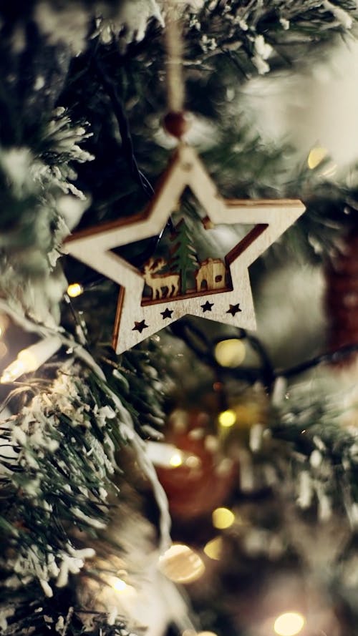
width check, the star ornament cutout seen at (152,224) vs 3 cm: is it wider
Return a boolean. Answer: True
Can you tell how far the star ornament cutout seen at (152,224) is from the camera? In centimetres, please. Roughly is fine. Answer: 32 cm.
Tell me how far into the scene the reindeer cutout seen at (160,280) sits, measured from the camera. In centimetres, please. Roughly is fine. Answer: 33 cm.
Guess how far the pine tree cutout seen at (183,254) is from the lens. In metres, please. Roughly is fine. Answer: 0.33 m.
